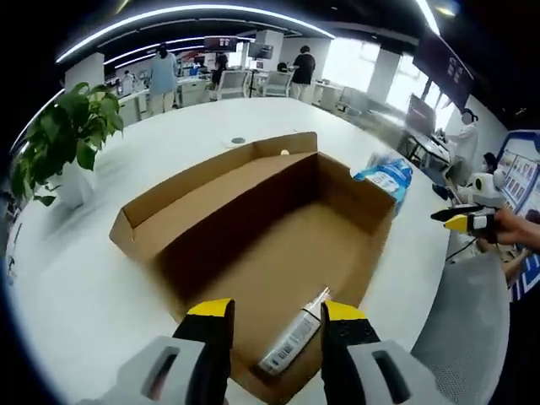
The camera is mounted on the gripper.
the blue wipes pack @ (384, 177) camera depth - 365 millimetres.
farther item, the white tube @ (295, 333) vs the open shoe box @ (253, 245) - The open shoe box.
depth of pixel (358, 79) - 2968 millimetres.
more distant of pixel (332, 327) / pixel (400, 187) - Pixel (400, 187).
